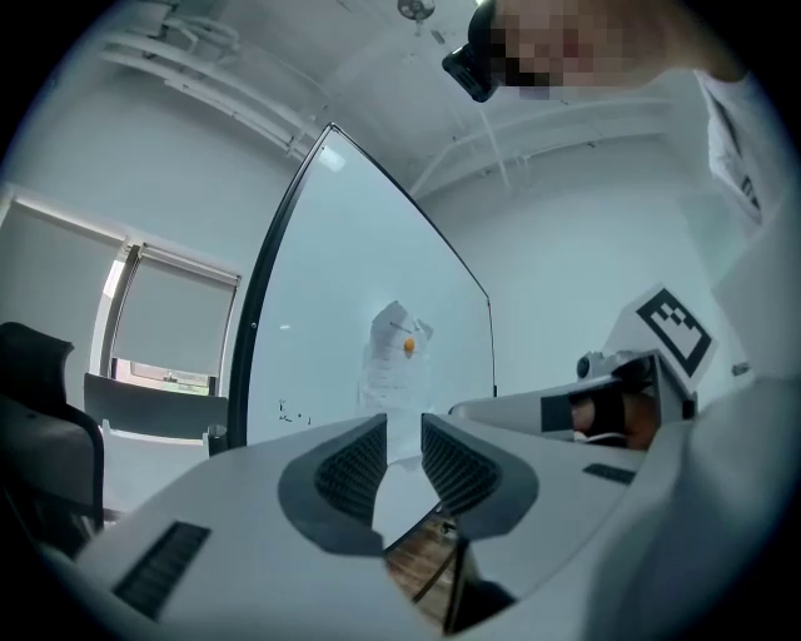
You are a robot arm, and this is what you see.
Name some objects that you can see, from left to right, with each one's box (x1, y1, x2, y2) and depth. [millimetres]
- whiteboard: [229, 125, 494, 444], 295 mm
- white paper sheet: [358, 300, 433, 463], 345 mm

